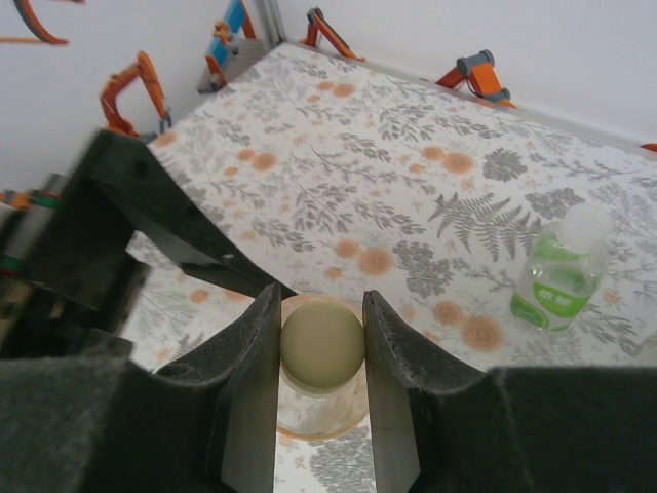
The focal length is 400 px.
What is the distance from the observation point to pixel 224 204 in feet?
1.977

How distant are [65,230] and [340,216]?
424mm

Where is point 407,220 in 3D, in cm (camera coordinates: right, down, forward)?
(9.9, -3.2, 52.6)

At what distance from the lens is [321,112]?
0.687 metres

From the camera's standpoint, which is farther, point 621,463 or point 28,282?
point 28,282

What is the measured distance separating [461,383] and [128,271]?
0.628 ft

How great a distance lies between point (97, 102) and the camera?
68.9cm

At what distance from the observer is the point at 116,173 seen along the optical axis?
14.5 cm

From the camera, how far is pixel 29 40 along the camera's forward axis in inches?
22.88

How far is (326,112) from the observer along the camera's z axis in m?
0.684

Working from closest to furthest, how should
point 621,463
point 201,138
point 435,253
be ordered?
point 621,463 < point 435,253 < point 201,138

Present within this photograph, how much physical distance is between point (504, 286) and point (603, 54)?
32.9 centimetres

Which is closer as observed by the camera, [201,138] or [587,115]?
[587,115]

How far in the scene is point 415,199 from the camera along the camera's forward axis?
1.779 feet

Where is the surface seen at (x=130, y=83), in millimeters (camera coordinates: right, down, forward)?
(-358, -289, 718)

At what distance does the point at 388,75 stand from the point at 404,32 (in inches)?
2.85

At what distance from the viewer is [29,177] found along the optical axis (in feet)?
2.175
